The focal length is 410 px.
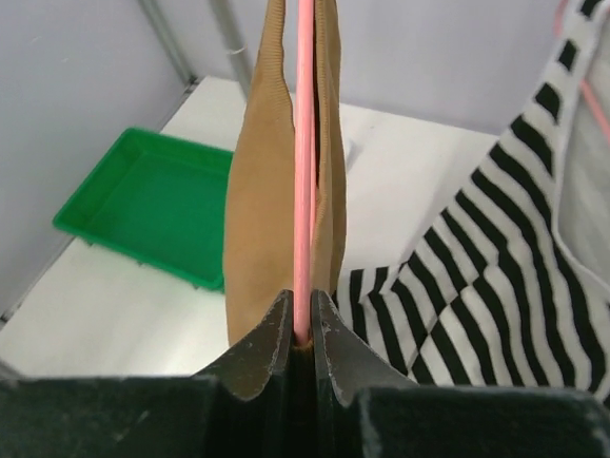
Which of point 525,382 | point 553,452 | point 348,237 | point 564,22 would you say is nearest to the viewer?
point 553,452

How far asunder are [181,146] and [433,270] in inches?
20.74

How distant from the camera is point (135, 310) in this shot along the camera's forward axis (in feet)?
2.257

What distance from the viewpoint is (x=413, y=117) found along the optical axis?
79.7 centimetres

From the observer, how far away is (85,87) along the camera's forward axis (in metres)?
0.810

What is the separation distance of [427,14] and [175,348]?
0.639 metres

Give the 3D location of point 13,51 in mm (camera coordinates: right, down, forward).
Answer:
(-478, -291, 688)

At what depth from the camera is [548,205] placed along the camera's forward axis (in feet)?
1.214

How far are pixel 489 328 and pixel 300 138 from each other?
0.405m

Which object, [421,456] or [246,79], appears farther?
[246,79]

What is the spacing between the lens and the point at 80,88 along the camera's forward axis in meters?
0.802

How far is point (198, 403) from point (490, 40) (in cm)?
70.6

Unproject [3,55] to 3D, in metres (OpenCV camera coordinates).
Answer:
(-0.486, -0.280, 0.678)

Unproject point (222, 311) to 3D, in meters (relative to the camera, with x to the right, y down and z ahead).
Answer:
(-0.130, 0.131, 0.655)

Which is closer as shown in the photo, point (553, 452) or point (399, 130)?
point (553, 452)

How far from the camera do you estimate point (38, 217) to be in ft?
2.644

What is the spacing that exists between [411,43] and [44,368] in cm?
79.6

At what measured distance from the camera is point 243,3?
76.9cm

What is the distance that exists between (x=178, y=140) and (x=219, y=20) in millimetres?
446

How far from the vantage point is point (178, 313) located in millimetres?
669

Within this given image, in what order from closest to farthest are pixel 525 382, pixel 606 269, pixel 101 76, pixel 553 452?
pixel 553 452, pixel 606 269, pixel 525 382, pixel 101 76

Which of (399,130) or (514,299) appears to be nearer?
(514,299)

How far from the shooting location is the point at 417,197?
0.695 meters
